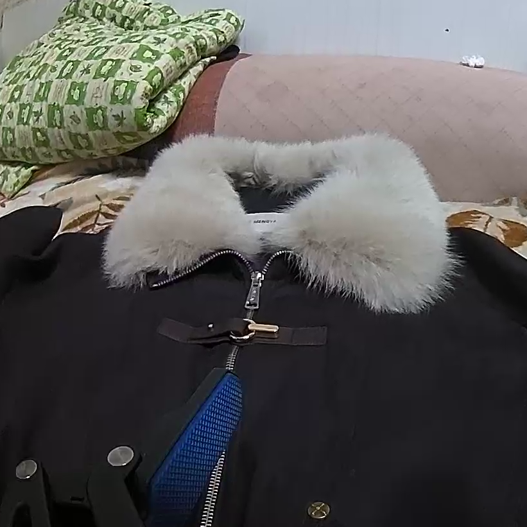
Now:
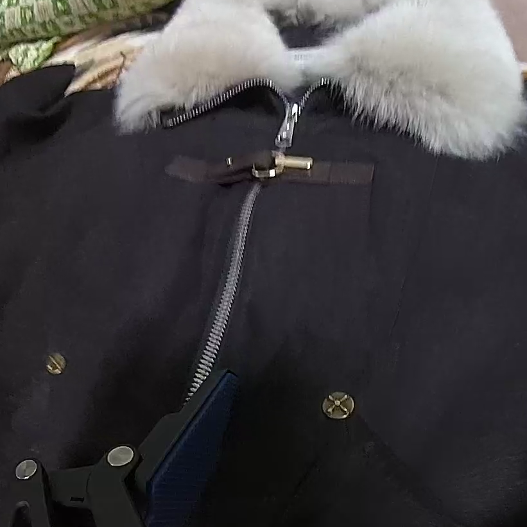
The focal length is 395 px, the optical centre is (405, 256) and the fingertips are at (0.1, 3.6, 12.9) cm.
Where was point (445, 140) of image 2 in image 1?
[383, 300]
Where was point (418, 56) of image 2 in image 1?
[357, 227]
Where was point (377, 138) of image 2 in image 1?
[328, 303]
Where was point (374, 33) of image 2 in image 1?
[320, 206]
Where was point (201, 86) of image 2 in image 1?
[179, 255]
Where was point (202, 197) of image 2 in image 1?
[190, 356]
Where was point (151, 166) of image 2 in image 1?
[145, 326]
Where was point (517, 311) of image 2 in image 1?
[444, 435]
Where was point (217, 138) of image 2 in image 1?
[196, 300]
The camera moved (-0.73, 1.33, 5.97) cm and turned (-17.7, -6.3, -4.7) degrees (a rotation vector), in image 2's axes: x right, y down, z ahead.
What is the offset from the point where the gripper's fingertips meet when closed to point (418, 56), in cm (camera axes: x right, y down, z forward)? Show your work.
Same point in image 1: (357, 227)
Lens distortion: too large to triangulate
Depth ~ 24.7 cm
Right of the camera ~ 0.9 cm
Down from the camera ~ -13.8 cm
Offset = (right, down, depth) - fingertips = (0.9, -13.8, 24.7) - (0.1, 3.6, 12.9) = (0.8, -17.4, 11.8) cm
If I closed now, would that point be between the fingertips? no
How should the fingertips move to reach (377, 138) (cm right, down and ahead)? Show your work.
Same point in image 1: (328, 303)
Lens distortion: too large to triangulate
Depth ~ 24.5 cm
Right of the camera ~ -1.8 cm
Down from the camera ~ -7.5 cm
Offset = (right, down, depth) - fingertips = (-1.8, -7.5, 24.5) - (0.1, 3.6, 12.9) = (-1.9, -11.1, 11.6) cm
If I closed now, would that point be between the fingertips? no
